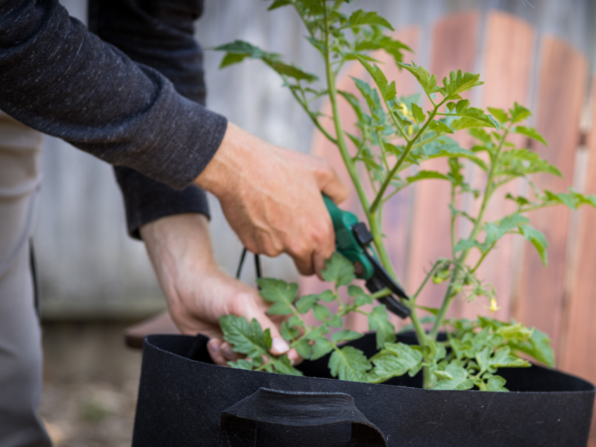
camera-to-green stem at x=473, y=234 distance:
74 cm
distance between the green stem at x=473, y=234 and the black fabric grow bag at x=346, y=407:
25 cm
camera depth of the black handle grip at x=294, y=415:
55 cm
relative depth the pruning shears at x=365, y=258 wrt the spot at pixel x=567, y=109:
-55 cm
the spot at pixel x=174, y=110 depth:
65 cm
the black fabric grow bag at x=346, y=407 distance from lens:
55 cm
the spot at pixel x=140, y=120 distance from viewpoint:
63 cm
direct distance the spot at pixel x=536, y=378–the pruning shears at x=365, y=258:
20 cm
